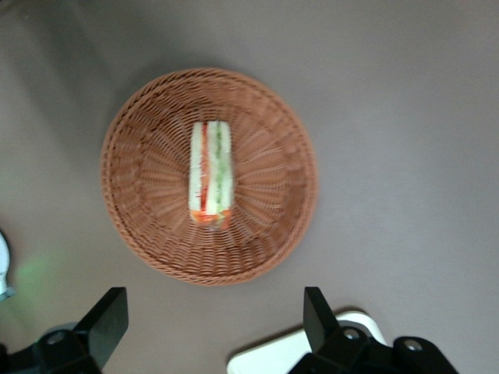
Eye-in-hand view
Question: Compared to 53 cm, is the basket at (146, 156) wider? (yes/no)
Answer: no

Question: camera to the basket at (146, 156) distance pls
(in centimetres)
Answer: 43.9 cm

